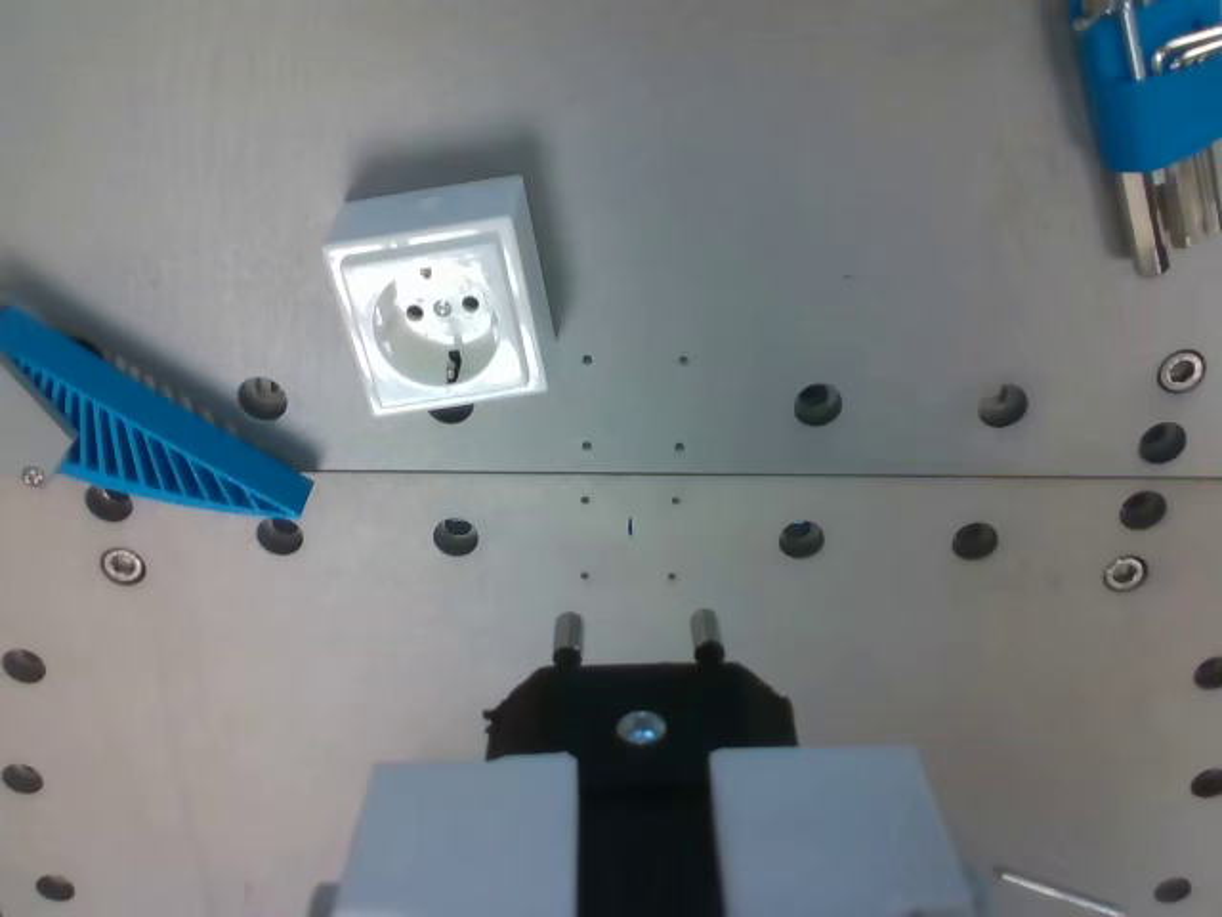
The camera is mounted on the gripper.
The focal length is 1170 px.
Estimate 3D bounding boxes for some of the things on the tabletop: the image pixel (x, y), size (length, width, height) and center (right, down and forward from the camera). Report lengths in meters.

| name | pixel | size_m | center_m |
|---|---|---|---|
| white power socket | [442, 295] | [0.062, 0.060, 0.053] | [-0.053, -0.057, 0.393] |

